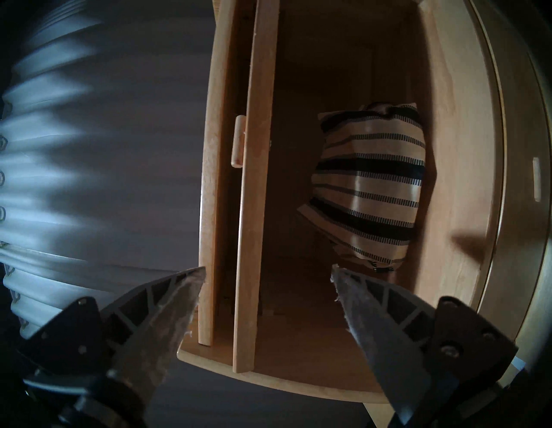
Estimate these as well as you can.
Looking at this photo, what's the depth of the spot at (94,125)? Tell me briefly. 89.2 cm.
Assess if the spot at (237,418) is at a larger distance from the camera than the spot at (479,193). Write 1 for yes and 0 for no. 1
camera to the spot at (174,258) distance pls
Tell me briefly. Around 99.0 cm.
Estimate depth: the spot at (478,177). Tell me briefly. About 13.0 cm from the camera.
Find the real distance, not the image one, between the spot at (206,153) and the spot at (174,394). Tell me briefly. Around 155.3 cm.
distance from camera to the spot at (206,153)? Answer in a sentence. I'd estimate 17.2 cm.
